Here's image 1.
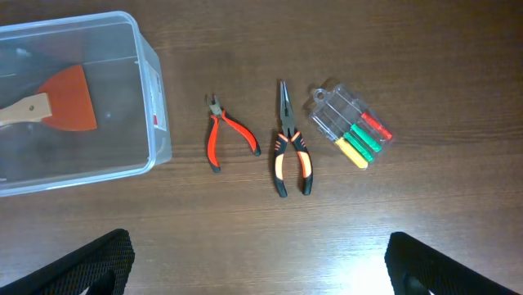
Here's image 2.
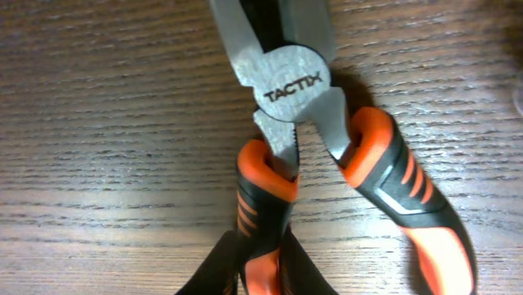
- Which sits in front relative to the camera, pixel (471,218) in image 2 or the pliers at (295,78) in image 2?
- the pliers at (295,78) in image 2
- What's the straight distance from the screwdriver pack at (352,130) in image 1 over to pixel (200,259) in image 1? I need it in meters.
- 0.294 metres
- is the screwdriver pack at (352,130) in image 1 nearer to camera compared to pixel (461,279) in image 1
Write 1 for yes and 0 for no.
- 0
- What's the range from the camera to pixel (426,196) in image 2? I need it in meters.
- 0.069 metres
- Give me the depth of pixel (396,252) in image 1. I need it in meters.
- 0.088 metres
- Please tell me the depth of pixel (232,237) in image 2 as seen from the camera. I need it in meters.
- 0.085 metres
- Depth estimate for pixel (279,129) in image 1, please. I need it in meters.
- 0.396 metres
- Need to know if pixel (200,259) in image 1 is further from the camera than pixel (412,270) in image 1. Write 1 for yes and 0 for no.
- 1
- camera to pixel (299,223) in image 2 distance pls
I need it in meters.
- 0.091 metres
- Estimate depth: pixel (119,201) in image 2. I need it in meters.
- 0.095 metres
